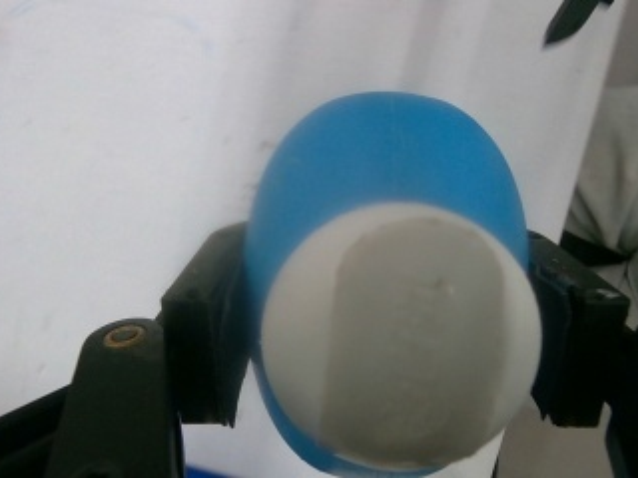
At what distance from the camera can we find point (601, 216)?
457 millimetres

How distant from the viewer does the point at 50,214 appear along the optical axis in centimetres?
38.2

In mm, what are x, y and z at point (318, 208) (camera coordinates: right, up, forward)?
(0, 5, 74)

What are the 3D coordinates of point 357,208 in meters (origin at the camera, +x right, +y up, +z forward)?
(0.006, 0.005, 0.071)

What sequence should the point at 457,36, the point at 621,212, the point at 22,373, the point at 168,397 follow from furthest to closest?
the point at 621,212 → the point at 22,373 → the point at 457,36 → the point at 168,397

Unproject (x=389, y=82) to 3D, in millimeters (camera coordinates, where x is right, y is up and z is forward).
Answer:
(55, 121, 334)

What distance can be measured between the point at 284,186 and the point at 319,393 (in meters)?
0.038

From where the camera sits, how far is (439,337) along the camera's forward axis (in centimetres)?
6.6

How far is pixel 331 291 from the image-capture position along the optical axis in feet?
0.220

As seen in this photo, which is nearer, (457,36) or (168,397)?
(168,397)

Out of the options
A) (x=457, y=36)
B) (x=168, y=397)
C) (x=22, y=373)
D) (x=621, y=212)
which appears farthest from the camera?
(x=621, y=212)

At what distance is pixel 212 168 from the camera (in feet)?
1.177

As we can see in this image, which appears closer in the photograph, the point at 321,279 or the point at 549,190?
the point at 321,279

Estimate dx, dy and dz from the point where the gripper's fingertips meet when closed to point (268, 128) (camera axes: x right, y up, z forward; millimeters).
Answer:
(-53, 96, 236)

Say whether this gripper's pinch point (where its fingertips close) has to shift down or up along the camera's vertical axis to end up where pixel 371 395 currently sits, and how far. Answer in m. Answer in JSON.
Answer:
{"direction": "down", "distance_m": 0.017}

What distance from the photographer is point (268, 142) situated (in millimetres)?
351

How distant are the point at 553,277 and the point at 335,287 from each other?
0.045 meters

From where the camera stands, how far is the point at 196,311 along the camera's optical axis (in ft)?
0.242

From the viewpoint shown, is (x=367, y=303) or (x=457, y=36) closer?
(x=367, y=303)

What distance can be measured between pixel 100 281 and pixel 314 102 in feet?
0.788

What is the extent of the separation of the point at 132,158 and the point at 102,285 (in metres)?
0.115

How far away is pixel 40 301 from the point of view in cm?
39.3

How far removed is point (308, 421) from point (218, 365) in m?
0.019

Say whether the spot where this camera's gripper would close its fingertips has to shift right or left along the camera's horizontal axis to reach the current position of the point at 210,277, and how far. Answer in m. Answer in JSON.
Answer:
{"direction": "left", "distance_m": 0.033}

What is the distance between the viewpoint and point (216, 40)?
34.7cm

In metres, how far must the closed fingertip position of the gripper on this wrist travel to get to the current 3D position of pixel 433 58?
0.270

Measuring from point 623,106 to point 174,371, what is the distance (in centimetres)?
51.0
